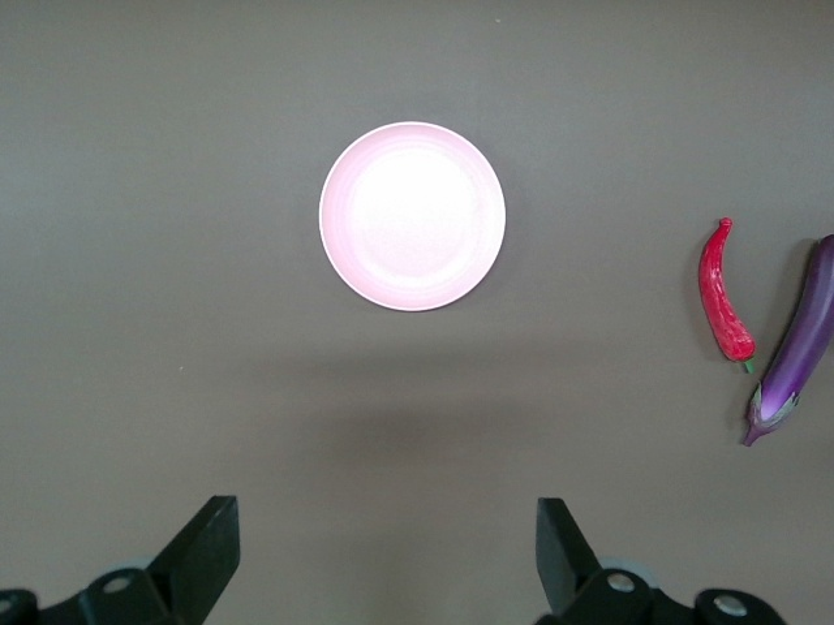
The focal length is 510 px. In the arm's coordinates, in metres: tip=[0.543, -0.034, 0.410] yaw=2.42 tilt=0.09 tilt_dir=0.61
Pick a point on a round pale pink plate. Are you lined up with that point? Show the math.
Round pale pink plate: pixel (412, 215)
Going straight down, the gripper lands at: (419, 310)
Error right in the picture ≈ -0.006 m
Error up in the picture ≈ 0.104 m
Picture right, in the arm's axes = (cos(yaw), sin(yaw)) = (cos(2.42), sin(2.42)) = (-0.751, 0.661)
Picture up, in the arm's axes = (-sin(yaw), cos(yaw)) = (-0.661, -0.751)
Move = error right × picture right + error up × picture up = -0.006 × (-0.751, 0.661) + 0.104 × (-0.661, -0.751) = (-0.064, -0.082) m
New position = tip + move = (0.543, -0.034) + (-0.064, -0.082) = (0.479, -0.116) m
Distance to move = √((-0.064)² + (-0.082)²) = 0.104 m
Lined up (within 0.02 m)? 0.104 ≥ 0.02, so no
